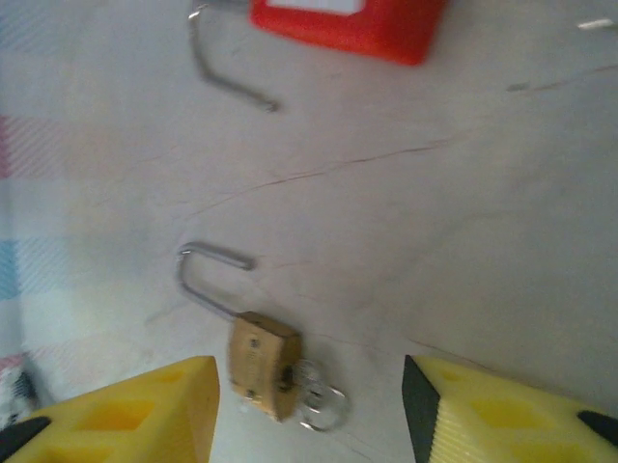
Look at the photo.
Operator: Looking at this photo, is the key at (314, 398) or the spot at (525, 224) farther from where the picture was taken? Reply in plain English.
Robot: The key at (314, 398) is further away.
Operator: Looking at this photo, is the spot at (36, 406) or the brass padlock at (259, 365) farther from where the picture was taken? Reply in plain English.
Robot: The spot at (36, 406) is further away.
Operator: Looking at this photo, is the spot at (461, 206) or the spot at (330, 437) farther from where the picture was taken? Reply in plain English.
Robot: The spot at (330, 437) is further away.
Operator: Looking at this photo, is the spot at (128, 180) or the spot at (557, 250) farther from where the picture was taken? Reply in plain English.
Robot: The spot at (128, 180) is further away.
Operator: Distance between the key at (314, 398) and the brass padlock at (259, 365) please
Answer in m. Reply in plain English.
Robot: Estimated: 0.021m.
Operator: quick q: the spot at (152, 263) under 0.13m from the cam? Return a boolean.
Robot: False
